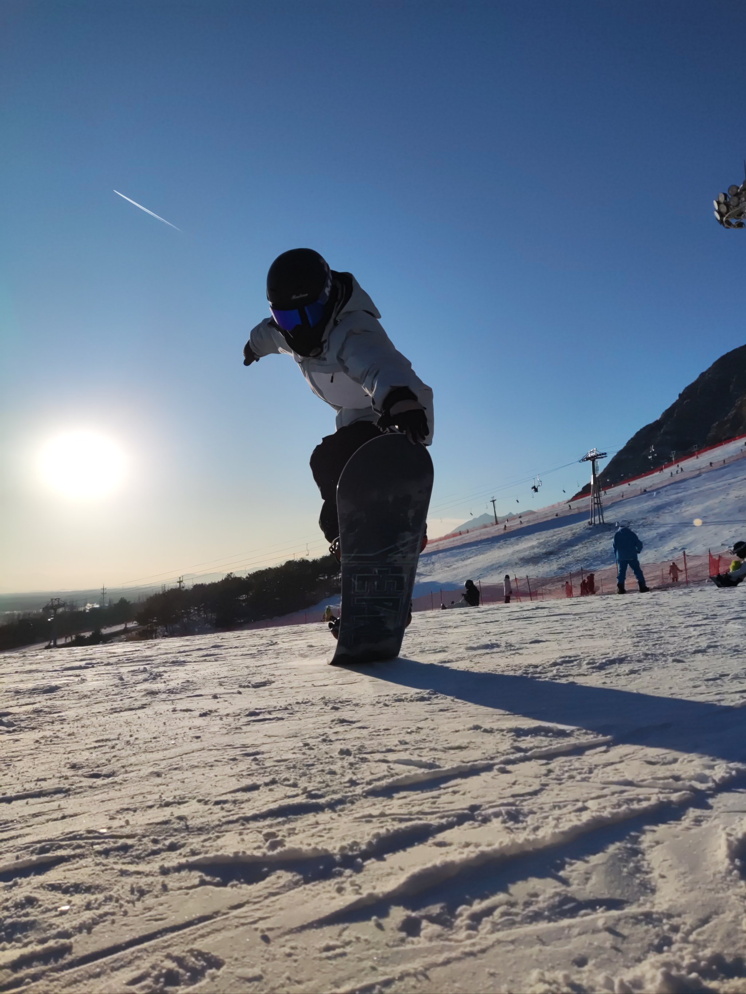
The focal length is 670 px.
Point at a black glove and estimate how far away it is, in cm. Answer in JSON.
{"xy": [405, 415], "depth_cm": 215.5}
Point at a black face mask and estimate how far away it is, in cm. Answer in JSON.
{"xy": [309, 332], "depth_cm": 253.8}
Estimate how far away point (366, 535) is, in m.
2.300
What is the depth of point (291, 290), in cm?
246.1
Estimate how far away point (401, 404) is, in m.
2.172
